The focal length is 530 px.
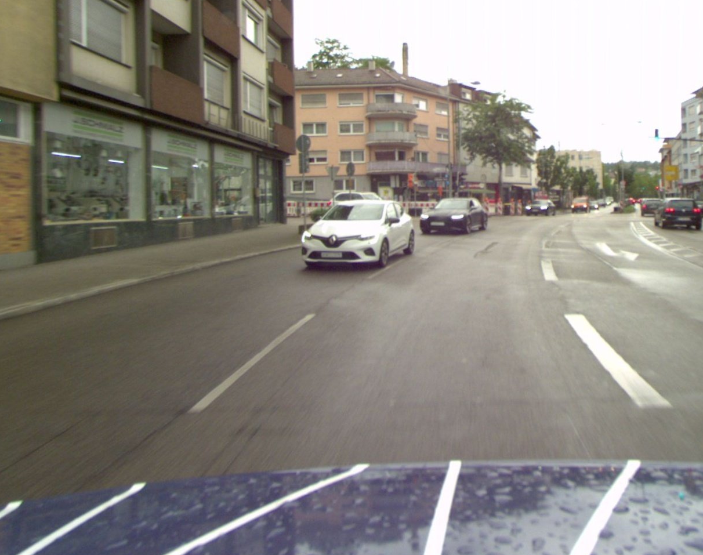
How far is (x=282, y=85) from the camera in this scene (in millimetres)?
24492

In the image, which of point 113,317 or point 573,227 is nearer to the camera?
point 113,317

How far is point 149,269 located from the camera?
12631 mm

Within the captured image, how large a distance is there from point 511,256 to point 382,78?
134ft

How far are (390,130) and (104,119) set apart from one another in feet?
122

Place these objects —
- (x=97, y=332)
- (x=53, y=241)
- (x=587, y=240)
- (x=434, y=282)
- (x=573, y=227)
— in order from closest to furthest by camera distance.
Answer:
(x=97, y=332) < (x=434, y=282) < (x=53, y=241) < (x=587, y=240) < (x=573, y=227)

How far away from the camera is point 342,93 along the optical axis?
50.4 m

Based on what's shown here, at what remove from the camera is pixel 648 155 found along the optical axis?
49.3m

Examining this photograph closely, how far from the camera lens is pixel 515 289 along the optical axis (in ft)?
29.1

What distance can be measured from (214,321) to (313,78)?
4909 cm

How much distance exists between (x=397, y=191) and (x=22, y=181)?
134ft

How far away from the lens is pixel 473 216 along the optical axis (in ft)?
69.5

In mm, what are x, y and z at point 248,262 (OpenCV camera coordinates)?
(-2305, -436, 13587)

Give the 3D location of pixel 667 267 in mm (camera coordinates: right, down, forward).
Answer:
(6931, -137, 10532)

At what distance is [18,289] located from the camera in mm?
10370

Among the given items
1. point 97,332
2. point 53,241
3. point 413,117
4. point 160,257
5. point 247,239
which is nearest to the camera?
point 97,332

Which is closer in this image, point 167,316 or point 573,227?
point 167,316

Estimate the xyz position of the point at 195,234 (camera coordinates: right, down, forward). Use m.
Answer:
(-4.76, -1.50, 18.29)

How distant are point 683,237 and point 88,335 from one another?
59.9 ft

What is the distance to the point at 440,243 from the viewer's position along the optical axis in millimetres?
17516

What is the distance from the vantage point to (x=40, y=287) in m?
10.5

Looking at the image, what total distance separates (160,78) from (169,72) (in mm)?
2537
